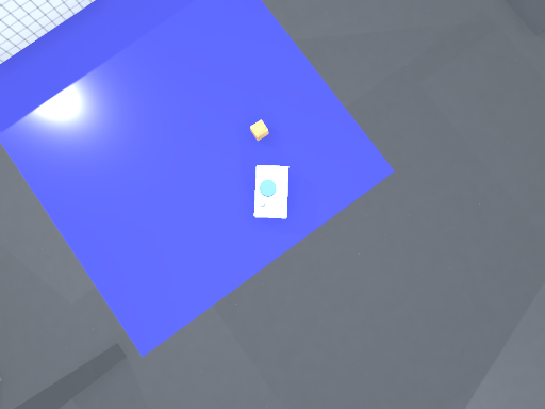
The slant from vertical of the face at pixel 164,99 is 90°.
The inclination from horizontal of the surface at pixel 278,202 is 1°.
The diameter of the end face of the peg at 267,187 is 1.9 in.
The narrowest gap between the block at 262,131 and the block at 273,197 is 3.7 in.
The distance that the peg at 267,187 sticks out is 0.8 in.
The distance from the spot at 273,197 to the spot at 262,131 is 8.5 in.
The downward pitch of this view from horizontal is 84°.
